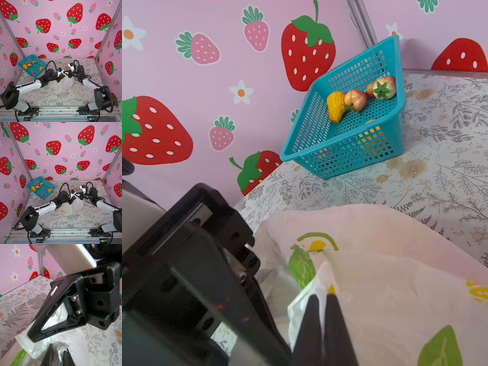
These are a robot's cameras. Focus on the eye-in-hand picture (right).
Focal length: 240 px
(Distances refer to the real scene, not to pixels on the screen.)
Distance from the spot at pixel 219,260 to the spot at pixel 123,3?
about 67.7 centimeters
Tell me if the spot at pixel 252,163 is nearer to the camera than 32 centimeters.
no
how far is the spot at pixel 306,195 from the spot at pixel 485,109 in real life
about 37.9 centimeters
